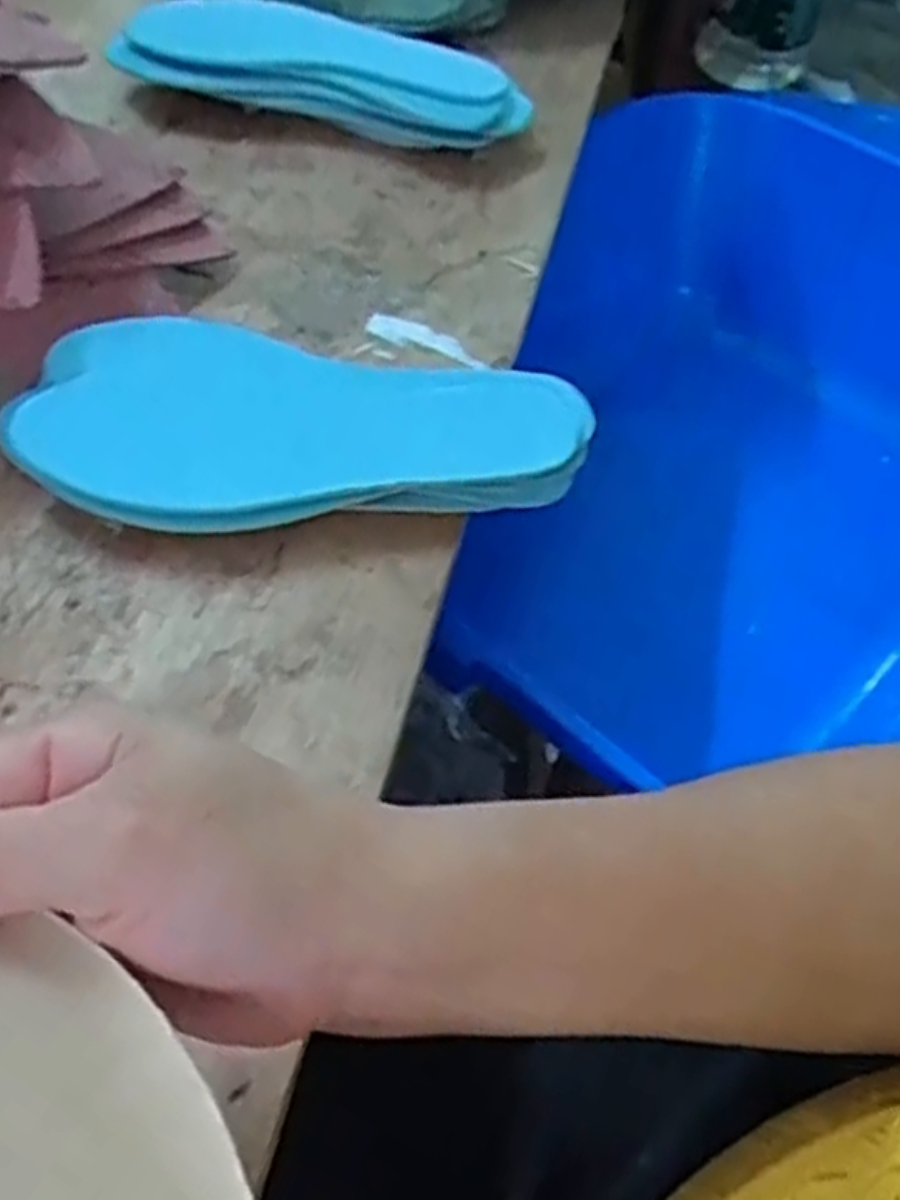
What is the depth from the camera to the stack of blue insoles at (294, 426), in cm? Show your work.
Edge pixels: (0, 426), (595, 426)
Real size across the line of sight ≈ 25.3 cm
Size in the image = 595 - 0 = 595 px
Focal length ≈ 1090 px
Depth = focal length × real size / size in the image = 1090 × 25.3 / 595 = 46.3 cm
